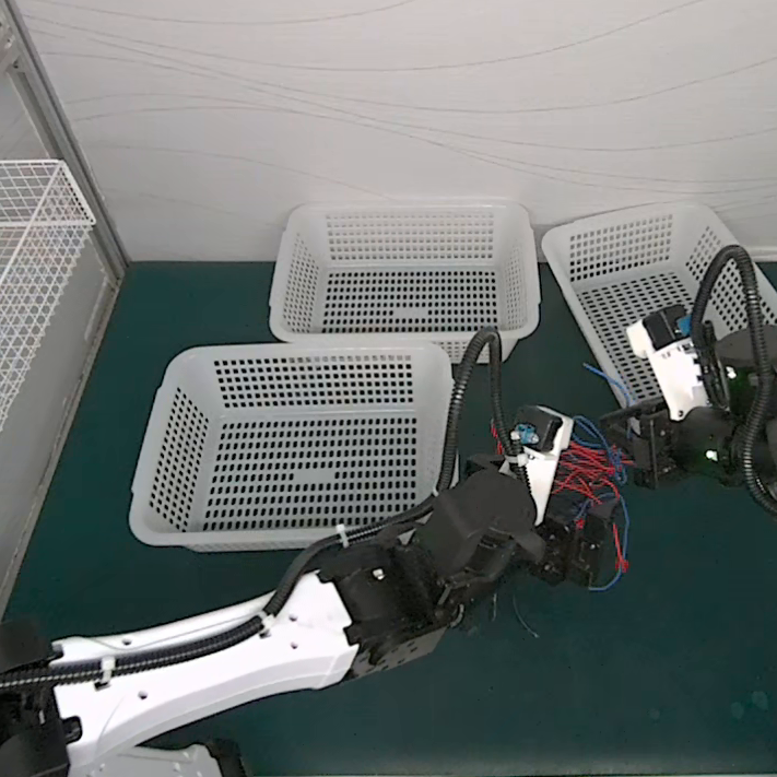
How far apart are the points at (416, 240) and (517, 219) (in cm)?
15.7
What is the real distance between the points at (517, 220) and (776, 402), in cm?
67.4
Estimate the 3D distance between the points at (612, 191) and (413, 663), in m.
0.80
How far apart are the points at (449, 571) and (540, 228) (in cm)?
68.0
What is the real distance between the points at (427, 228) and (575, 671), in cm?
65.4
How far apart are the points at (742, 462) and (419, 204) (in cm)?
73.7
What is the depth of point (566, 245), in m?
1.16
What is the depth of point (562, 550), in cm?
65.9
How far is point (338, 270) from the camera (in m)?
1.23
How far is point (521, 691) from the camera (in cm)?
83.9
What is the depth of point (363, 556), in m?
0.58
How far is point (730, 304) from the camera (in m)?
1.14
